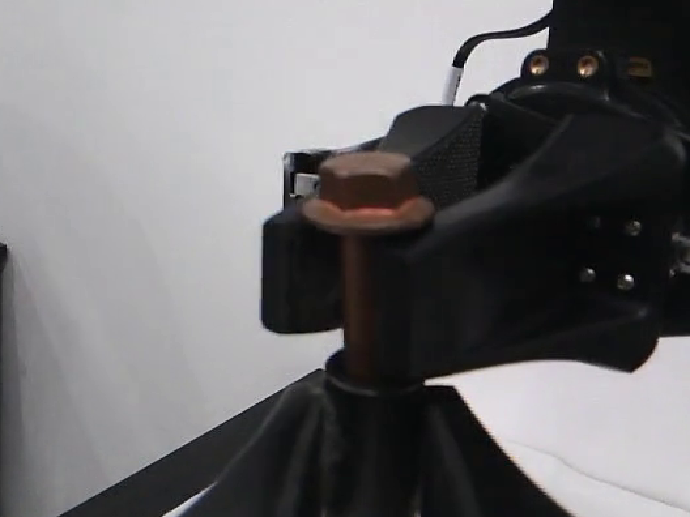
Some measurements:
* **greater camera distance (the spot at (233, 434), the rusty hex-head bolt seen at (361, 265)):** The spot at (233, 434).
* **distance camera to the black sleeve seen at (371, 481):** 11 cm.
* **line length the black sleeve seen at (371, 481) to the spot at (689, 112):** 14 cm.
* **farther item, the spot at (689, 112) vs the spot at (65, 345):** The spot at (65, 345).
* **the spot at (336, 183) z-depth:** 10 cm.
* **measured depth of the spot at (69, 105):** 107 cm.
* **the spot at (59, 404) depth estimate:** 128 cm.
